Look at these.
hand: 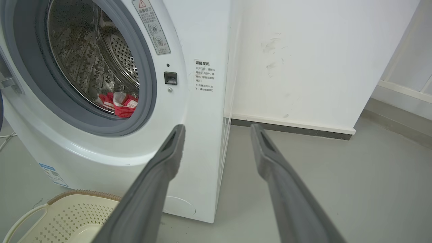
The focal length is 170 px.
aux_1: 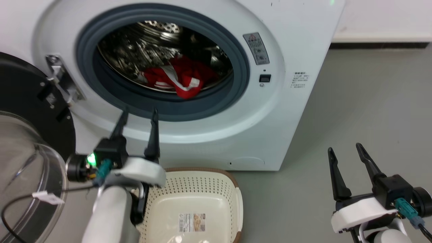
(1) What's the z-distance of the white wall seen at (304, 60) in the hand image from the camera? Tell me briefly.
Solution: Around 0.763 m.
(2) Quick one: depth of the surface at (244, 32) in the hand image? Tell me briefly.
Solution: Somewhere near 0.749 m.
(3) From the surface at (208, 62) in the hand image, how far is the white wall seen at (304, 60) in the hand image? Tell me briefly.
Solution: My estimate is 0.692 m.
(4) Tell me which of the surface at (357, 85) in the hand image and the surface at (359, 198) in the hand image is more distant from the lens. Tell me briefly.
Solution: The surface at (357, 85) in the hand image is more distant.
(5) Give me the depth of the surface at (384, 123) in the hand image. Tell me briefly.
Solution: It's about 1.072 m away.
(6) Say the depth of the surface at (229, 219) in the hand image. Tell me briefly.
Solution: Approximately 0.560 m.
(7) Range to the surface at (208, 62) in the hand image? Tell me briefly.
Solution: It's roughly 0.247 m from the lens.
